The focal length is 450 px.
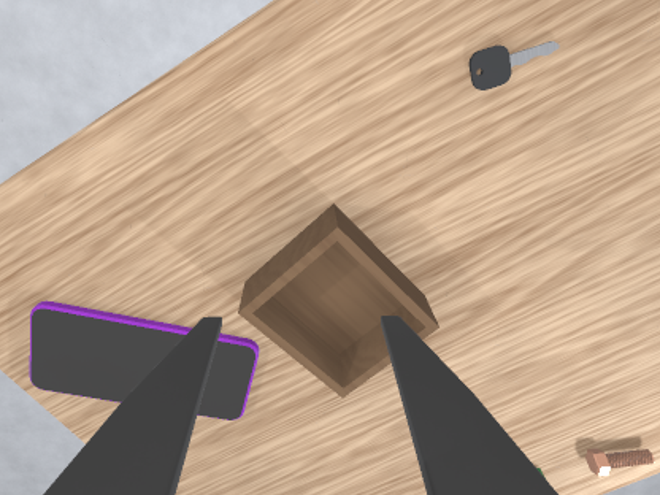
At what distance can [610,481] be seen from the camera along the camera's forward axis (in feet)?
1.413

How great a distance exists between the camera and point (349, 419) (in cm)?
38.0

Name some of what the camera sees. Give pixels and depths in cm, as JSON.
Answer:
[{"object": "phone", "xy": [126, 356], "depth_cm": 33.0}, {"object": "key", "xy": [502, 64], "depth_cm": 26.1}, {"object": "bolt", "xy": [616, 459], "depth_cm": 39.9}, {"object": "tray", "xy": [333, 302], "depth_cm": 32.6}]

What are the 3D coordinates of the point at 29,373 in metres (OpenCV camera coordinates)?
(-0.228, 0.095, 0.342)

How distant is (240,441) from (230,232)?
19.2 cm

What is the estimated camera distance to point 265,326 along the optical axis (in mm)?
288

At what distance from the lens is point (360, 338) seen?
1.113 ft

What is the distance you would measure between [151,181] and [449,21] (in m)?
0.202

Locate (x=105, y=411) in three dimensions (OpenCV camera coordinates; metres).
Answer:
(-0.179, 0.131, 0.363)

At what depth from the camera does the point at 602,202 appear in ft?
1.006

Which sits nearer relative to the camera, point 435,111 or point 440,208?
point 435,111

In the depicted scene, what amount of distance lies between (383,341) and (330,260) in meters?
0.067

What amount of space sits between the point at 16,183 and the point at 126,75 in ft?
2.625

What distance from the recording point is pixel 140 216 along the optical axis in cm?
29.3

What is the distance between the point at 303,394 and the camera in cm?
36.6

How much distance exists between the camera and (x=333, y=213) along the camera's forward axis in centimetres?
28.2
